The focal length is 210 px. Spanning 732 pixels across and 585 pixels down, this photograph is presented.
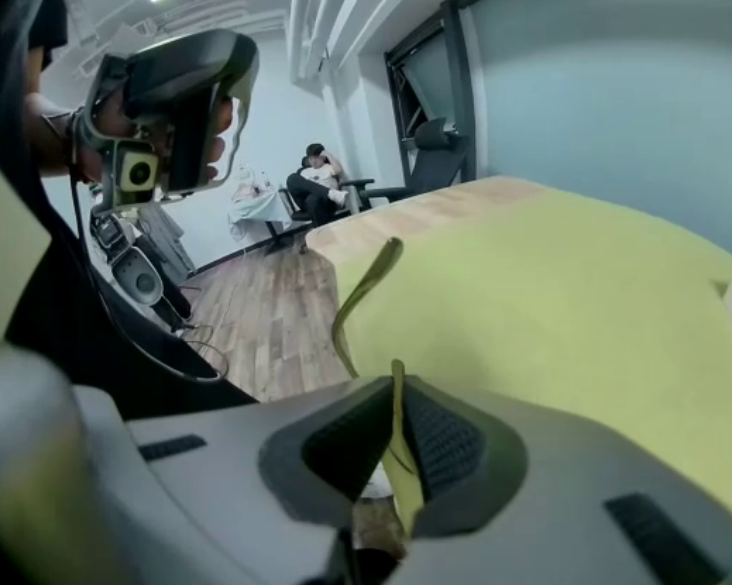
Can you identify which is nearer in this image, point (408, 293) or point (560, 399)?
point (560, 399)

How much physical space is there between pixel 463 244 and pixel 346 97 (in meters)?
2.51

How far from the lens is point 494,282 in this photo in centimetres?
24.3

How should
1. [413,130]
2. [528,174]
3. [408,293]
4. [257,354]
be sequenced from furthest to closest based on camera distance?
[413,130] → [257,354] → [528,174] → [408,293]

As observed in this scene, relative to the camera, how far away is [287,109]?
1.98m

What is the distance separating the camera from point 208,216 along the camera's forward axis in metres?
2.36

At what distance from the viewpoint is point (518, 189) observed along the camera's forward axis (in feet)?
1.69

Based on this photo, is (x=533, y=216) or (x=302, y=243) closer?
(x=533, y=216)

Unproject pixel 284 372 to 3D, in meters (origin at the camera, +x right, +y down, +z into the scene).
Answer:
(-0.454, 0.444, 1.132)

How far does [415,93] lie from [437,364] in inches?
91.55

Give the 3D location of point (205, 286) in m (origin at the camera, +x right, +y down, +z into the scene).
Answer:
(-1.915, -0.030, 2.270)

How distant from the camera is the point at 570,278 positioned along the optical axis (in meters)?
0.21

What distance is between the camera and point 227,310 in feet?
5.72

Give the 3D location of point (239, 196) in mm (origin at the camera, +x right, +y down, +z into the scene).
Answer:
(-1607, -1144, 2322)

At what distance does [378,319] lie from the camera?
0.817ft

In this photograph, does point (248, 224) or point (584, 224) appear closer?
point (584, 224)

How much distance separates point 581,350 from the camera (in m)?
0.14

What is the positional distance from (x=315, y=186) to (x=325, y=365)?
1412 mm

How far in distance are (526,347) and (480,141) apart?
1421 millimetres

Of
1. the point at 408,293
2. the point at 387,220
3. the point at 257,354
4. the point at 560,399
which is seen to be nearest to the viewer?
the point at 560,399

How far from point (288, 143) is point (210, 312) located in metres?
2.08

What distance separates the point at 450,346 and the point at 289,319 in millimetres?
1420

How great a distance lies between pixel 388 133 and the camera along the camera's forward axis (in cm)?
166.1
